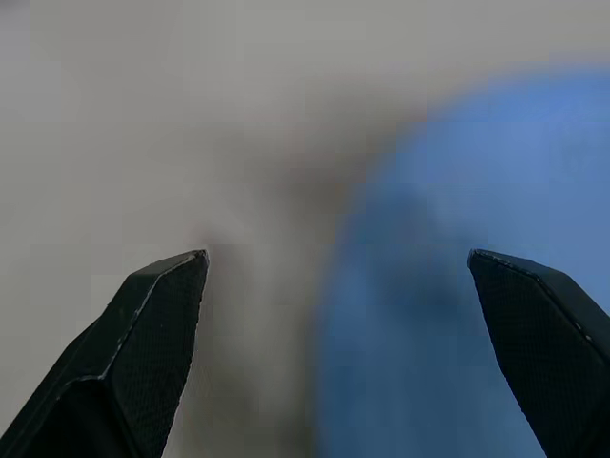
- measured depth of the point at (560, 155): 5 inches.
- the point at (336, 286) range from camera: 4 inches.
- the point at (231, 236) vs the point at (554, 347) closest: The point at (554, 347).
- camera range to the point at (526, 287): 3 inches.
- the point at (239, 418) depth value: 4 inches.
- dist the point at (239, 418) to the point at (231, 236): 2 inches.
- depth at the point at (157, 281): 3 inches.
